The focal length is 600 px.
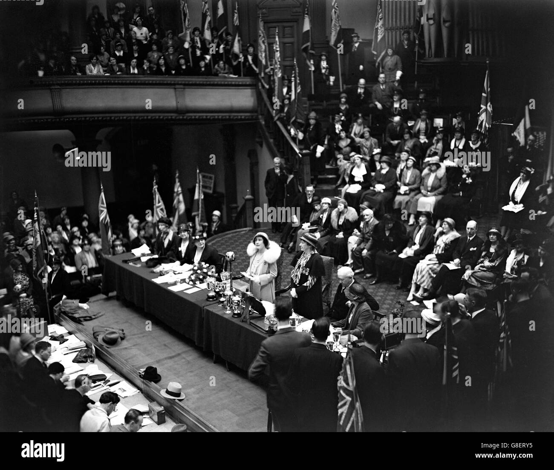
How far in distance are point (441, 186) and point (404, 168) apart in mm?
993

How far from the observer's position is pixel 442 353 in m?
6.18

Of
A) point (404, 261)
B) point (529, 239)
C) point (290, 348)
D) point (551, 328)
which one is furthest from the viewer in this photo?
point (404, 261)

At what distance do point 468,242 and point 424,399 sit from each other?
153 inches

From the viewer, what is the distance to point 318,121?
13.3m

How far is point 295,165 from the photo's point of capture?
516 inches

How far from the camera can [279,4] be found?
42.8 feet

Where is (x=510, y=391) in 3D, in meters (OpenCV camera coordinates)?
(2.60, 1.74, 6.69)

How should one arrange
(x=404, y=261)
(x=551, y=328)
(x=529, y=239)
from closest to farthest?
(x=551, y=328) → (x=529, y=239) → (x=404, y=261)

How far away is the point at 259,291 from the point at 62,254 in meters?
5.25

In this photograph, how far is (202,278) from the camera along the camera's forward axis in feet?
30.0

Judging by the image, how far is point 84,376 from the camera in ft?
23.0

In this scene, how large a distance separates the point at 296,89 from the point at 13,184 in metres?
6.16

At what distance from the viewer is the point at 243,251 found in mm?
12078

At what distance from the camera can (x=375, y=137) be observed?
533 inches

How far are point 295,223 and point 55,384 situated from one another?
641cm

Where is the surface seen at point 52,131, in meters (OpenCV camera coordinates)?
(-5.67, -2.63, 15.22)

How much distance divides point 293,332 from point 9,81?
776 cm

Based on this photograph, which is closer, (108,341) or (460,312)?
(460,312)

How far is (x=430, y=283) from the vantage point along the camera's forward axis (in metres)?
9.09

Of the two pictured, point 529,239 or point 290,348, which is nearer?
point 290,348

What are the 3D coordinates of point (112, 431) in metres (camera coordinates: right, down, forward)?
(-1.68, 2.01, 6.14)

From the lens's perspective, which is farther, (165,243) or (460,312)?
(165,243)
